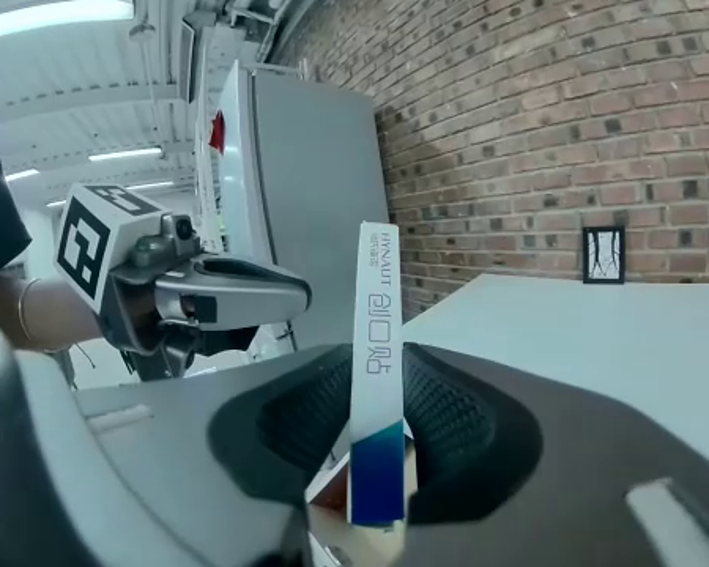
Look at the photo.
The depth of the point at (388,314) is 11.6 centimeters.
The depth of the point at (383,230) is 13.0 centimeters.
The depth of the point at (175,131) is 277.4 centimeters.
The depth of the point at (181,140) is 297.8 centimeters.
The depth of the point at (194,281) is 15.0 centimeters.
